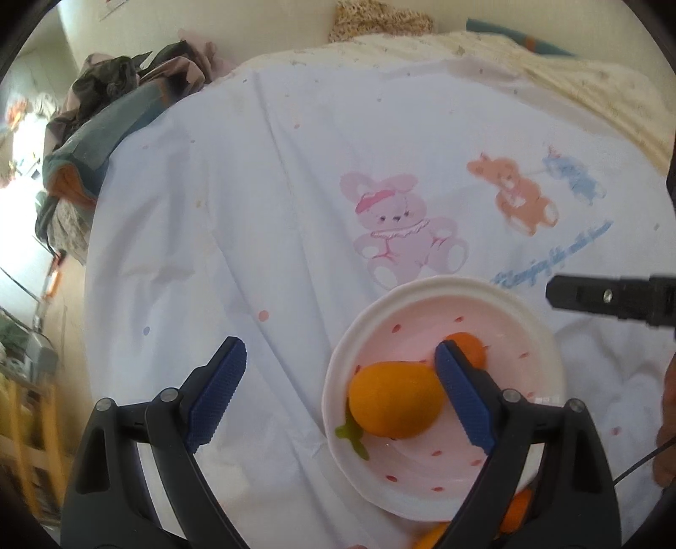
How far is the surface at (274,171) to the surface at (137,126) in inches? That's roughly 12.6 in.
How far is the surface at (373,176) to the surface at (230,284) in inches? That's roughly 8.1 in.
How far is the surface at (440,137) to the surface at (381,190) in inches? That's roughly 5.9 in.
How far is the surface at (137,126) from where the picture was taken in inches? I'd estimate 12.4 in.
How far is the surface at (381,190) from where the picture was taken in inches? The surface at (381,190) sits about 11.5 in away.
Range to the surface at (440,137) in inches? Maybe 13.0 in.
